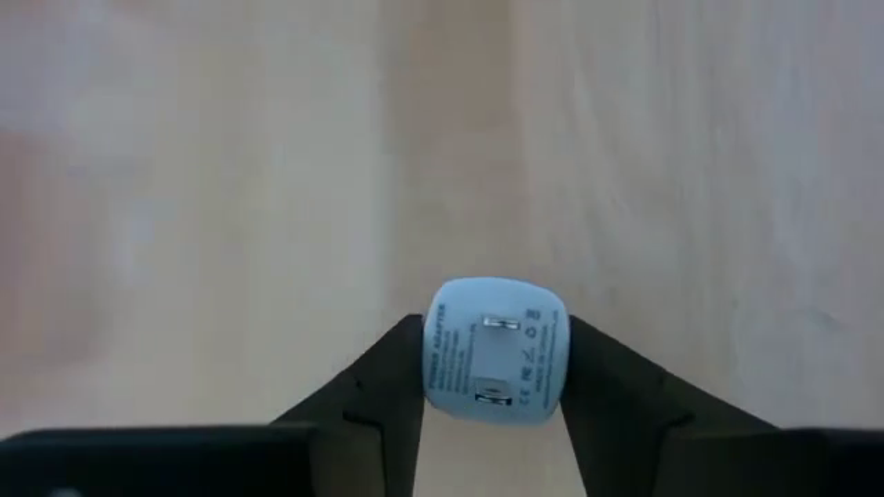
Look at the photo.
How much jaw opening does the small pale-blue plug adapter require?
Approximately 29 millimeters
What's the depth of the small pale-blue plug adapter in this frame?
Approximately 88 millimeters
